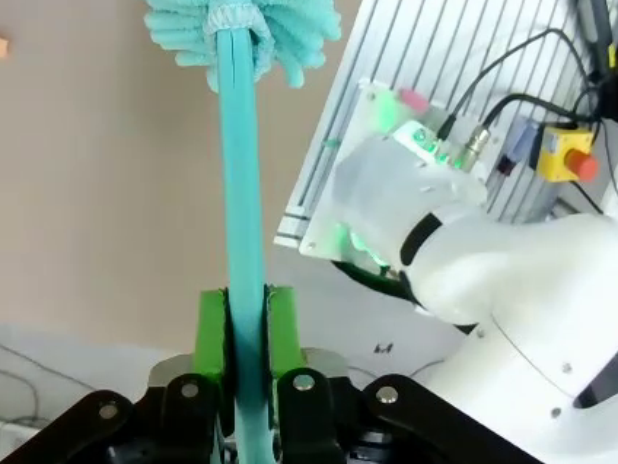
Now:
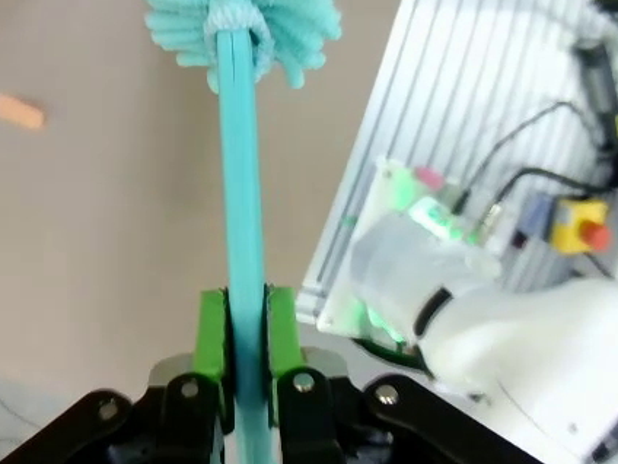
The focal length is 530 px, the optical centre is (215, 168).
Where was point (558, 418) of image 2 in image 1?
[552, 356]
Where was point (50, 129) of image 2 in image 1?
[15, 57]
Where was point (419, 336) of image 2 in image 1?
[405, 263]
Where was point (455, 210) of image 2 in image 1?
[440, 134]
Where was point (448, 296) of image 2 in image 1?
[437, 225]
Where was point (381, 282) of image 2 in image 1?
[365, 207]
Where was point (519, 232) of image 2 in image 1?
[505, 158]
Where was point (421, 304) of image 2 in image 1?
[408, 230]
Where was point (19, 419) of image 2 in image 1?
[5, 350]
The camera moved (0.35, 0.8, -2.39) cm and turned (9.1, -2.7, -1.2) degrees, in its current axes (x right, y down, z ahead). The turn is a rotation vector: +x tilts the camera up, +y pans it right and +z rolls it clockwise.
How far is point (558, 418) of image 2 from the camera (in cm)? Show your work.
Same point in image 1: (552, 356)
Lens distortion: too large to triangulate
Estimated depth ≈ 30.2 cm
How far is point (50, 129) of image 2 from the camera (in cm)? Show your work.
Same point in image 1: (15, 57)
Lens distortion: too large to triangulate
Estimated depth ≈ 46.0 cm
